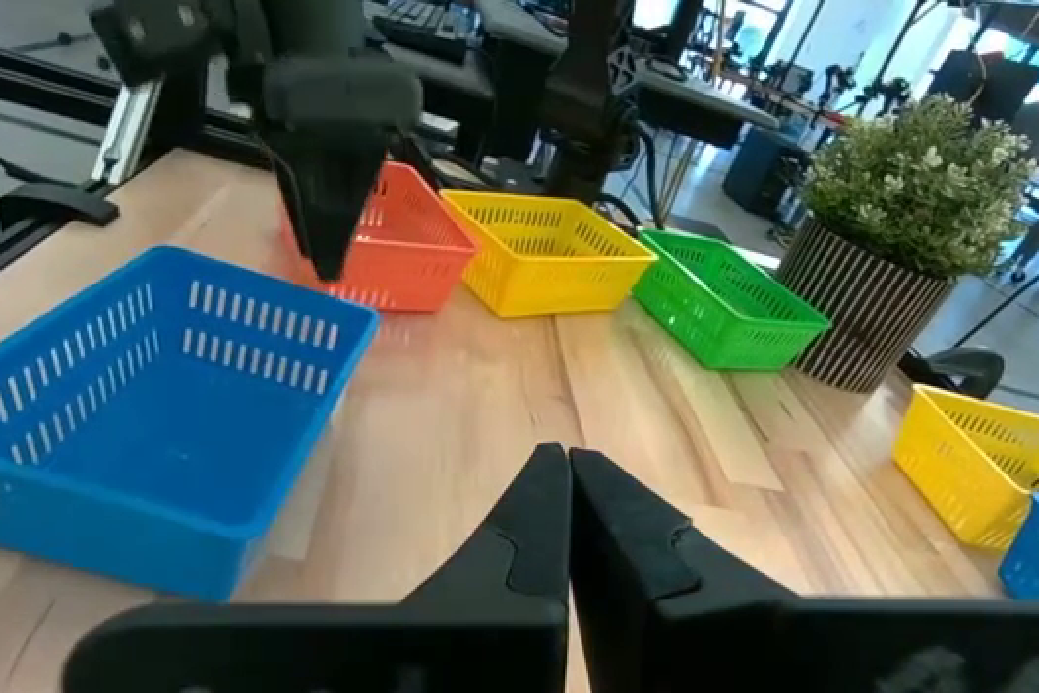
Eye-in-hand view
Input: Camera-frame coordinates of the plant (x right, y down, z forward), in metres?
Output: (0.305, -0.136, 0.478)
